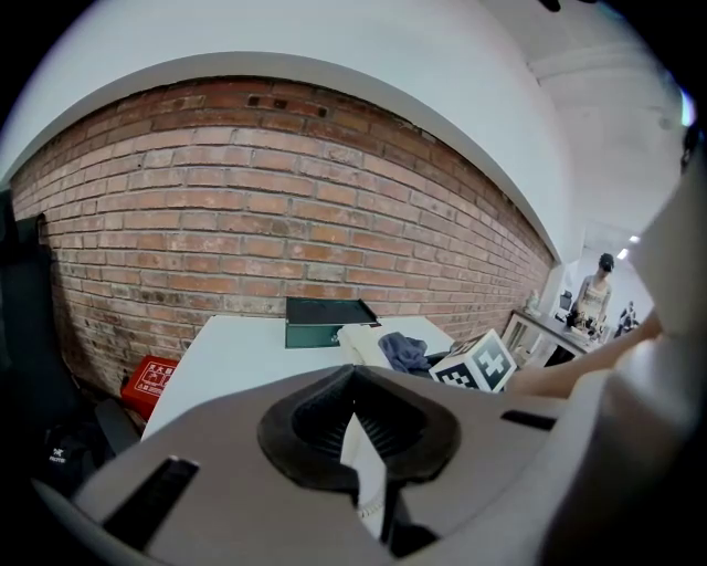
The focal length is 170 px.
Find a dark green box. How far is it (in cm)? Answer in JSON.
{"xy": [313, 321], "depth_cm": 40.5}
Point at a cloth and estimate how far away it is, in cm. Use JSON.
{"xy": [403, 353], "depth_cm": 30.2}
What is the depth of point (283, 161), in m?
0.367
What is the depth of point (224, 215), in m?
0.361
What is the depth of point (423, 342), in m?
0.327
